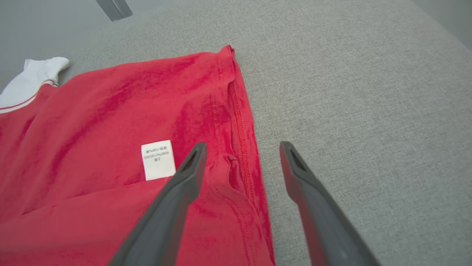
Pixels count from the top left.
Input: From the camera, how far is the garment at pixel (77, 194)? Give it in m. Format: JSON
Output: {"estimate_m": 0.169}
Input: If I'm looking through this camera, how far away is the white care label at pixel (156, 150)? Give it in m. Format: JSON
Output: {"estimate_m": 0.160}
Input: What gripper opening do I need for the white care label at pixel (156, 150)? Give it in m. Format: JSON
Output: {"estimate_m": 0.027}
